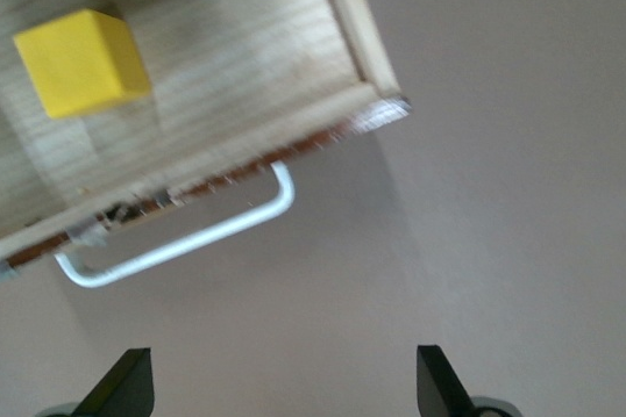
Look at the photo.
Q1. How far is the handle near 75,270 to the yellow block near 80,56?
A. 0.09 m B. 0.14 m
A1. B

